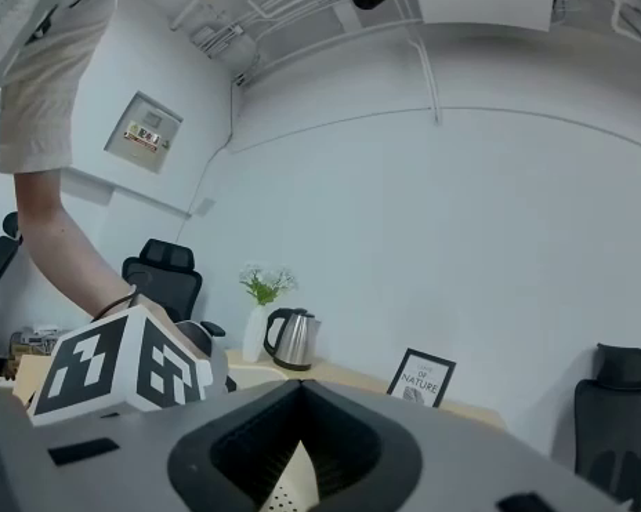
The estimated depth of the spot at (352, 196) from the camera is 1095mm.
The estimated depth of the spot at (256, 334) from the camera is 663mm.
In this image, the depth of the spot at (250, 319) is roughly 674mm.
